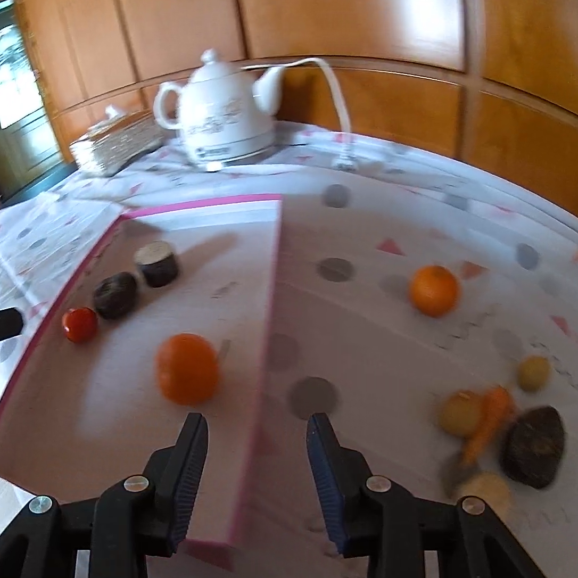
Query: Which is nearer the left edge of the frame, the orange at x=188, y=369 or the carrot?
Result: the orange
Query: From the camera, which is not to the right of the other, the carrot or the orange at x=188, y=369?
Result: the orange
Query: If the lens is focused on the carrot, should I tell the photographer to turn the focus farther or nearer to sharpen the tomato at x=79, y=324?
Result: farther
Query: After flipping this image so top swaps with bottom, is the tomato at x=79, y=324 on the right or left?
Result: left
